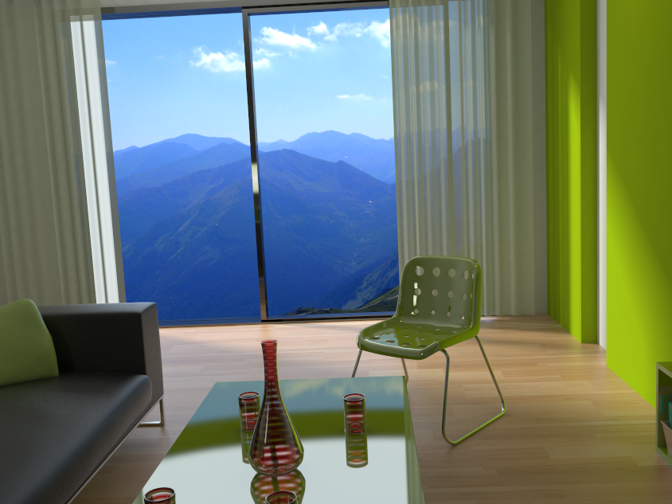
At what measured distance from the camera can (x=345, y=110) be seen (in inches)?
451

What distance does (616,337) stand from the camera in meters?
3.91

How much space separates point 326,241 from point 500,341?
7171 millimetres

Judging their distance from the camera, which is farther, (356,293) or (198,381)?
(356,293)

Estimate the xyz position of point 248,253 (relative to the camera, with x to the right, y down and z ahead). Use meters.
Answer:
(-1.46, 0.03, 11.72)

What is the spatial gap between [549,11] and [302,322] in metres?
2.95

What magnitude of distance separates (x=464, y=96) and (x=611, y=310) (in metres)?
2.02

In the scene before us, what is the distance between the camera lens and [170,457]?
89.3 inches

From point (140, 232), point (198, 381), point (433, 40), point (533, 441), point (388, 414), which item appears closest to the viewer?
point (388, 414)

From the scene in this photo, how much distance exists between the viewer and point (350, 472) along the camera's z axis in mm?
2091

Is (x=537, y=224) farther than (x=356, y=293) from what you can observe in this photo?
No

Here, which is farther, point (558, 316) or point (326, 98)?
point (326, 98)

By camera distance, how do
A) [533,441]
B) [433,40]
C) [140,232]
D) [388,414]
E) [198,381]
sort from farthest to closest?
[140,232], [433,40], [198,381], [533,441], [388,414]

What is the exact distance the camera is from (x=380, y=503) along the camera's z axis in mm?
1896

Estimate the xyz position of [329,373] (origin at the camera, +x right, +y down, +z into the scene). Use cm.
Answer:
(-4, 73, 422)

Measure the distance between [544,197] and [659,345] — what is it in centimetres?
223

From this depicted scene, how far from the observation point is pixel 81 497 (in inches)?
110

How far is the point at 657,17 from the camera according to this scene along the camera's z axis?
3.18 meters

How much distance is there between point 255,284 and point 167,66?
148 inches

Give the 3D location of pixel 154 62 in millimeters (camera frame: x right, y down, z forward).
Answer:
(-2838, -2957, 11054)

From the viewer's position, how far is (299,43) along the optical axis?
11.3m

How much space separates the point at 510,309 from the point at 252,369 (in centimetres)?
211

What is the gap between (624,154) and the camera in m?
3.66
